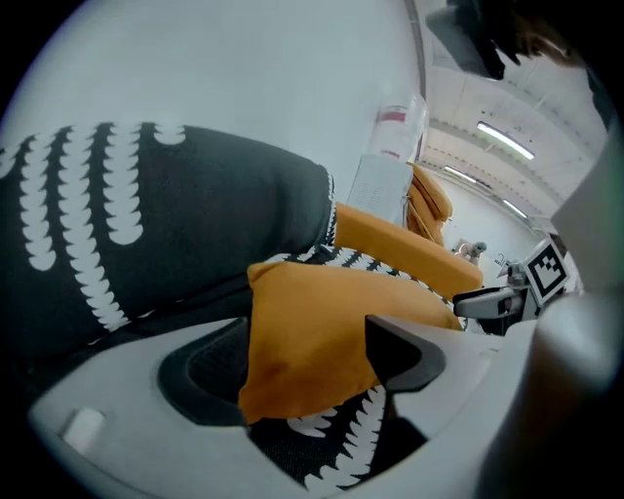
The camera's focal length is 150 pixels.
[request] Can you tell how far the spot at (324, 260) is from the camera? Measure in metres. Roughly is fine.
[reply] 0.44
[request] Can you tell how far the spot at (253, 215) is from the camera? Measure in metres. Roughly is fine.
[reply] 0.26
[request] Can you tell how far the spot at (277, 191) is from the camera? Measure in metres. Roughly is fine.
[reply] 0.29
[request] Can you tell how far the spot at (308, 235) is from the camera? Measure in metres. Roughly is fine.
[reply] 0.42
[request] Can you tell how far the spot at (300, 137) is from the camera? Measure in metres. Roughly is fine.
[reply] 0.37
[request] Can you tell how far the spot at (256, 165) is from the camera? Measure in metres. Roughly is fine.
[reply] 0.24
